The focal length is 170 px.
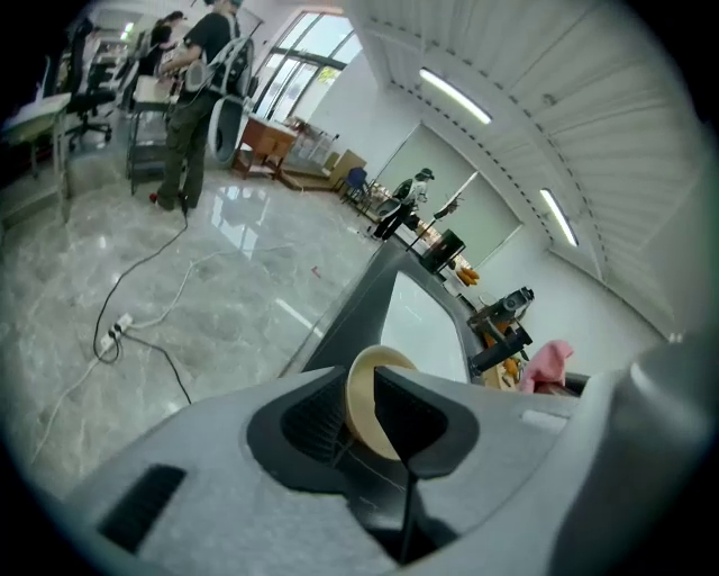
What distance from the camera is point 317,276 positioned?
1470 mm

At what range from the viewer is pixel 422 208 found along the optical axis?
3.72m

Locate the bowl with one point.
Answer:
(363, 404)

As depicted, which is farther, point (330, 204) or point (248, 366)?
point (330, 204)

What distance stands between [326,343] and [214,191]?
6.943 ft

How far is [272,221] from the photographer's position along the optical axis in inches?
63.00

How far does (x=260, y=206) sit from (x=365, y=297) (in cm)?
192.8

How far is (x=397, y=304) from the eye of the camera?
16.72 inches

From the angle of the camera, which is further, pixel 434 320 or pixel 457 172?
pixel 457 172

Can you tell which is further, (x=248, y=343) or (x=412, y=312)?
(x=248, y=343)

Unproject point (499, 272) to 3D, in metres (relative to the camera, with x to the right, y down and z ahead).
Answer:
(3.585, -0.251, 3.610)

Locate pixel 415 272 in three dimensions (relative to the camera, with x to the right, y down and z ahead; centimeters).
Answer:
(22.4, -4.0, 65.9)

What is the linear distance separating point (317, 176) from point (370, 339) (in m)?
3.94

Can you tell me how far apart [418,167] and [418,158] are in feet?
0.71

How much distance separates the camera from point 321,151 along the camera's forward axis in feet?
10.98

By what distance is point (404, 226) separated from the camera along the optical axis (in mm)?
3918

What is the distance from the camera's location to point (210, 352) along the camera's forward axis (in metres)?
0.62

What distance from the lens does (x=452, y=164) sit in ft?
10.23
